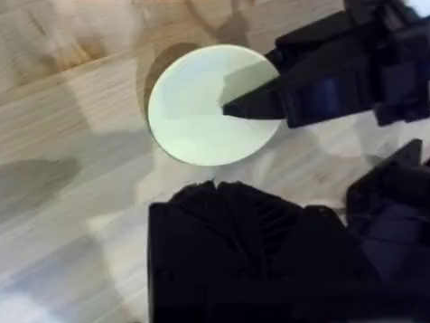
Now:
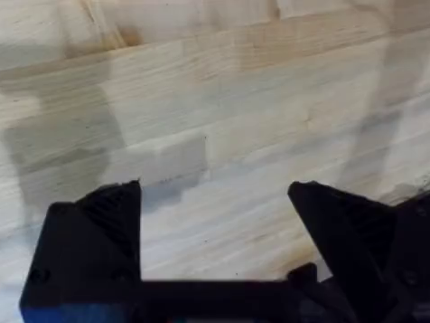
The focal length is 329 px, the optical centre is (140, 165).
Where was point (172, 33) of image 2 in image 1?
[142, 37]
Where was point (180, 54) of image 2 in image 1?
[152, 61]
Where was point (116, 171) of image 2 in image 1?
[98, 202]
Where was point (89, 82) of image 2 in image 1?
[51, 110]
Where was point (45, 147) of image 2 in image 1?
[8, 195]
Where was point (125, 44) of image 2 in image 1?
[88, 58]
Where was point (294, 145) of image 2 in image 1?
[273, 138]
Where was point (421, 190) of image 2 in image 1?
[384, 157]
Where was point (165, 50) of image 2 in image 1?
[135, 58]
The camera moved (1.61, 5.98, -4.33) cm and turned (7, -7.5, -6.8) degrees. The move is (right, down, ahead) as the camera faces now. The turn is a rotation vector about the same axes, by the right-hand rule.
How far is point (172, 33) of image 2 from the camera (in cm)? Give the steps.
In image 1: (142, 37)
Lens distortion: small
With the camera's turn undone = (142, 37) rotated by (-7, 7.5, 6.8) degrees = (197, 84)
Disparity in y = 84 − 33 = 51 px
Pixels from centre = 84 − 165 = -81 px
Depth = (focal length × move down − pixels from centre × move ahead) / disparity = (329 × 5.98 − (-81) × (-4.33)) / 51 = (1967.42 − 350.73) / 51 = 1616.69 / 51 = 31.7 cm
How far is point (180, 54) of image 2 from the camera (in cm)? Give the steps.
In image 1: (152, 61)
Lens distortion: small
With the camera's turn undone = (152, 61) rotated by (-7, 7.5, 6.8) degrees = (204, 107)
Disparity in y = 107 − 54 = 53 px
Pixels from centre = 107 − 165 = -58 px
Depth = (focal length × move down − pixels from centre × move ahead) / disparity = (329 × 5.98 − (-58) × (-4.33)) / 53 = (1967.42 − 251.14) / 53 = 1716.28 / 53 = 32.4 cm
